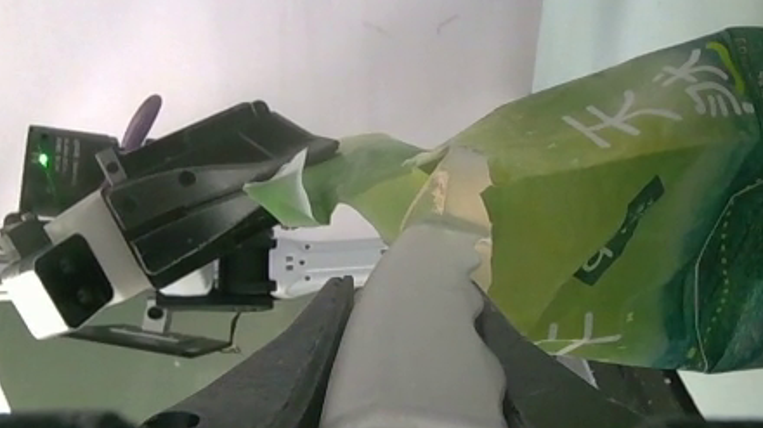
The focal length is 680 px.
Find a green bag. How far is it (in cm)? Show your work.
Position in the image: (723, 201)
Opposite edges: (589, 77), (635, 364)
Span in the image = √((635 − 589)² + (364 − 77)²) = 291 px
Physical span ≈ 11.1 cm
Distance = focal length × physical span / span in the image = 680 × 11.1 / 291 = 25.9 cm
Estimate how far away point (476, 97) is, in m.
0.997
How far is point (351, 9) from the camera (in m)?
0.906
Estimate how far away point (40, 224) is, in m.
0.354
